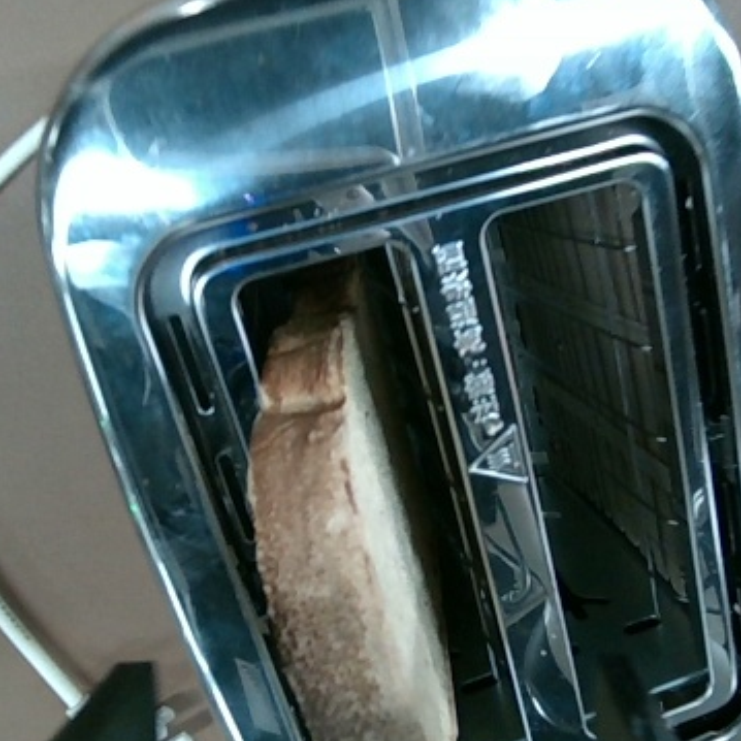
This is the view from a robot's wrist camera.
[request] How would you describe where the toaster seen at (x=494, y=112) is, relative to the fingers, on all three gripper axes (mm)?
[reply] right: 23mm; up: 114mm; back: 1mm
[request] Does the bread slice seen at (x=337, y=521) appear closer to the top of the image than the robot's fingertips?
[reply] yes
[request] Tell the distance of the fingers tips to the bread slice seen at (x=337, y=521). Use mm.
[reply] 51mm
